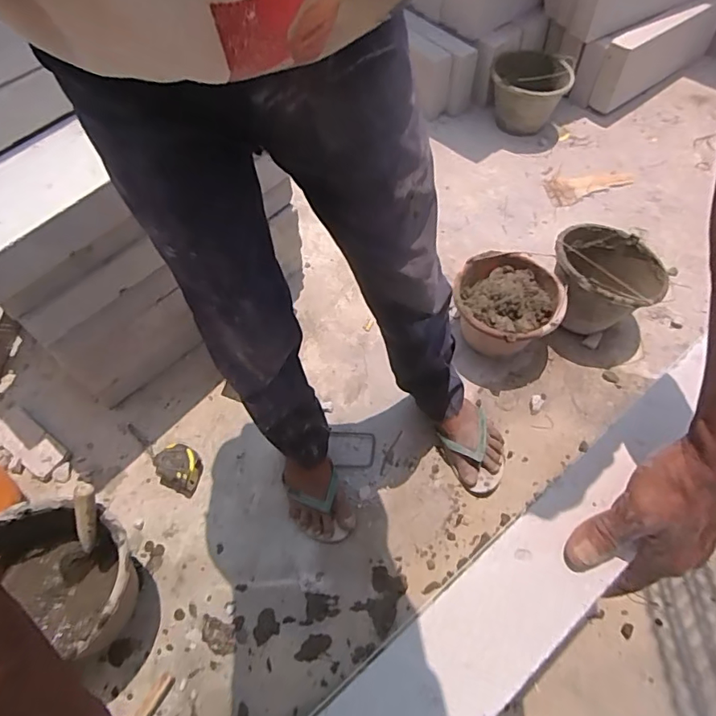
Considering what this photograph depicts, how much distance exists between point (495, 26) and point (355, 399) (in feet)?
4.038

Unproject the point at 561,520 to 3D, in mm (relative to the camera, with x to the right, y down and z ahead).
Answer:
(157, 125, 392)

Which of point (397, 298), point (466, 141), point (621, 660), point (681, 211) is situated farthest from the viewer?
point (466, 141)

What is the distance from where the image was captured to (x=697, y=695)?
2.743 ft

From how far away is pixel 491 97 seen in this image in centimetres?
163.6

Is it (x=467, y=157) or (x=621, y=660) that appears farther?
(x=467, y=157)

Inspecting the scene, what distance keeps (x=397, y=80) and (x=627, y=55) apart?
4.552ft

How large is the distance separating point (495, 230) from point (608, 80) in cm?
65.7

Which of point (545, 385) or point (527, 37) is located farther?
point (527, 37)

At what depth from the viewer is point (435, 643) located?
349mm

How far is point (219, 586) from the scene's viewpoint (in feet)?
3.069

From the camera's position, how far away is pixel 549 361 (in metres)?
1.183

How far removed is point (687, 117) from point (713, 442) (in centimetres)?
173.6

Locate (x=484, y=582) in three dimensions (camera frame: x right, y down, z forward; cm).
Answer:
(9.2, 16.3, 37.0)

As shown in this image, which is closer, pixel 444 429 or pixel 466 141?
pixel 444 429

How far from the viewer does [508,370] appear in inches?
46.18

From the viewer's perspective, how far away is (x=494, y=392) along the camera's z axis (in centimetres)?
114.5

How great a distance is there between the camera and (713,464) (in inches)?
13.06

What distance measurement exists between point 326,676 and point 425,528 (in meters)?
0.308

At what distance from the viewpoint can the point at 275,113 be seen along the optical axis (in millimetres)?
483

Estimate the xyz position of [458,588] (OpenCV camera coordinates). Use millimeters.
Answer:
(73, 167, 368)

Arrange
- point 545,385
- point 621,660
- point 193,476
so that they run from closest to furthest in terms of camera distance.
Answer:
point 621,660 → point 193,476 → point 545,385

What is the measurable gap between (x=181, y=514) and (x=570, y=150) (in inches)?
58.57
